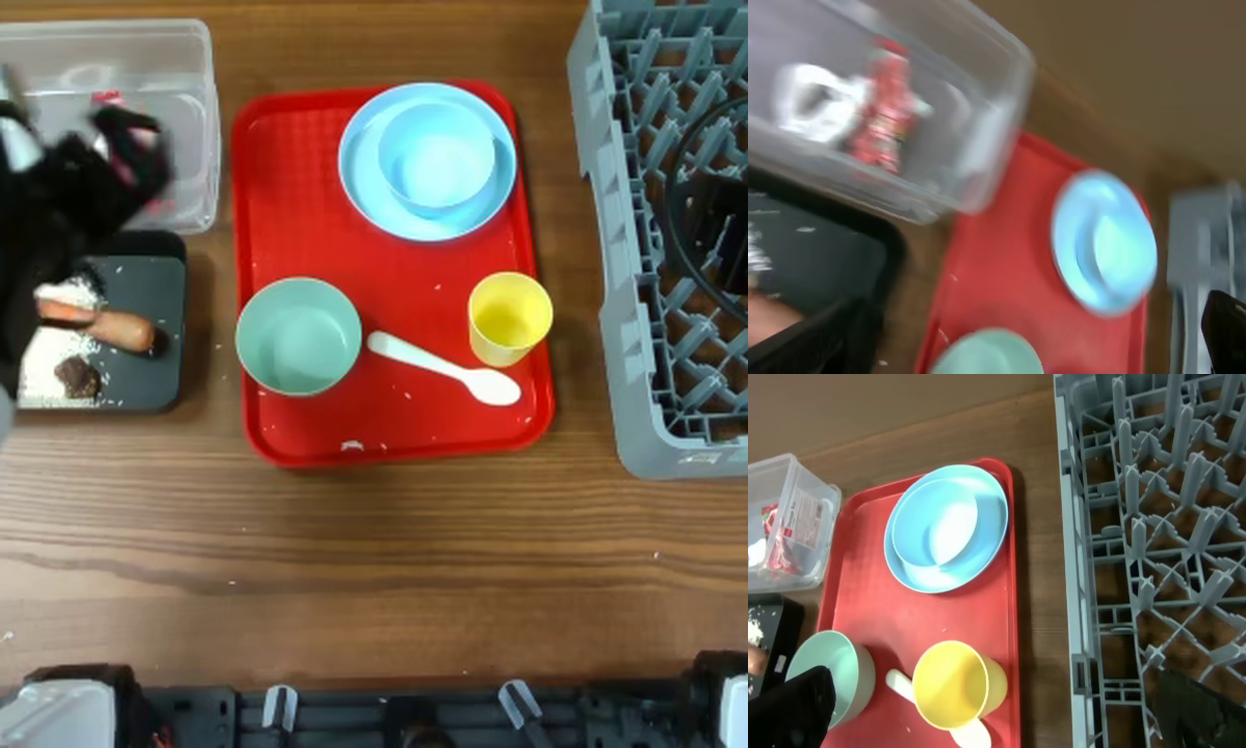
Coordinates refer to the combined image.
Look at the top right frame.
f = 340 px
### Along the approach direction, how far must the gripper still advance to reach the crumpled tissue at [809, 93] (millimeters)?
218 mm

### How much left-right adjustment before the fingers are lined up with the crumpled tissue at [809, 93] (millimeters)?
198 mm left

